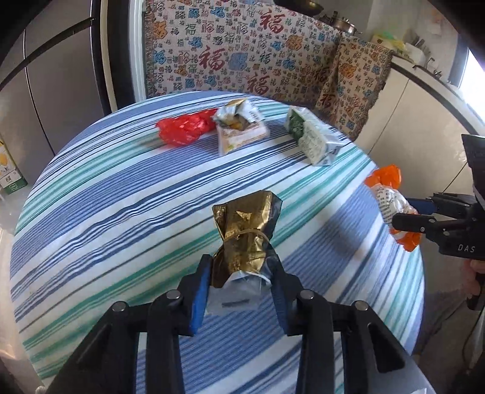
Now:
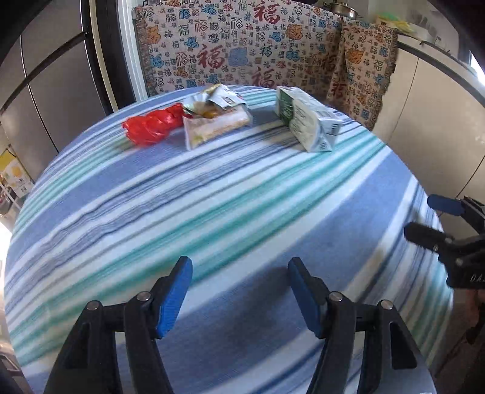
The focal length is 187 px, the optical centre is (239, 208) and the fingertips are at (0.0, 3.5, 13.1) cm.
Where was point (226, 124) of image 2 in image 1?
[252, 136]
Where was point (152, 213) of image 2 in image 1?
[202, 209]
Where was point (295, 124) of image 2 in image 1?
[303, 141]
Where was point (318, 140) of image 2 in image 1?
[323, 157]
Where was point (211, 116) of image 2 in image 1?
[238, 128]
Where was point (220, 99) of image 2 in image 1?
[247, 114]
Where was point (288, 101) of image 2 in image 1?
[299, 121]
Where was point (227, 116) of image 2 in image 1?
[253, 129]
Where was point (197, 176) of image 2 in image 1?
[234, 180]
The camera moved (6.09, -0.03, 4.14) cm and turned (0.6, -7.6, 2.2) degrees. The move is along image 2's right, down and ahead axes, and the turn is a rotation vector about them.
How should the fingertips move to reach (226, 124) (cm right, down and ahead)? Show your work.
Same point in image 1: (252, 136)
Lens distortion: small
Without the rotation = (252, 136) rotated by (-0.6, 7.6, -2.2) degrees = (274, 136)
Parallax in x = 274 − 226 = 48 px
Pixels from centre = 274 − 239 = 35 px
Depth = (focal length × move right − pixels from centre × move ahead) ÷ parallax = (187 × 6.09 − 35 × 4.14) ÷ 48 = (1138.83 − 144.9) ÷ 48 = 993.93 ÷ 48 = 20.7 cm
Right of the camera ≈ -1.5 cm
Down from the camera ≈ -10.1 cm
Offset = (right, down, depth) − fingertips = (-1.5, -10.1, 20.7) − (0.0, 3.5, 13.1) = (-1.5, -13.6, 7.6) cm
Between the fingers? no
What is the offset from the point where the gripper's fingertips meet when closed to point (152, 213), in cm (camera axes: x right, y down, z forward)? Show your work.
Same point in image 1: (202, 209)
Lens distortion: too large to triangulate
Depth by eye ≈ 14.5 cm
Right of the camera ≈ -7.3 cm
Down from the camera ≈ 0.4 cm
Offset = (right, down, depth) − fingertips = (-7.3, 0.4, 14.5) − (0.0, 3.5, 13.1) = (-7.3, -3.1, 1.4) cm
Between the fingers? no
